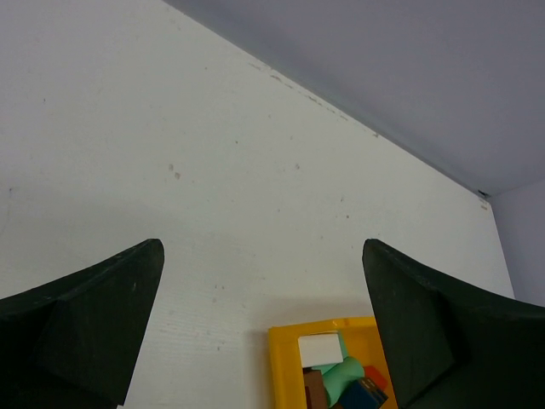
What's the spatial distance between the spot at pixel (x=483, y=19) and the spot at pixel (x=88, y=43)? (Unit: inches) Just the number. 20.3
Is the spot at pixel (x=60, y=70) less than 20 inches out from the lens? Yes
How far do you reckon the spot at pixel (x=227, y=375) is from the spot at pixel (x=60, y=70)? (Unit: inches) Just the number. 13.2
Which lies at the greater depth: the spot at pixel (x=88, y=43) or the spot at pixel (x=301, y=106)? spot at pixel (x=301, y=106)
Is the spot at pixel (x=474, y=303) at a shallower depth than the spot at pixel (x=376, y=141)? Yes
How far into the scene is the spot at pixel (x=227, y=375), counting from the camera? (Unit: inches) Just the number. 12.3
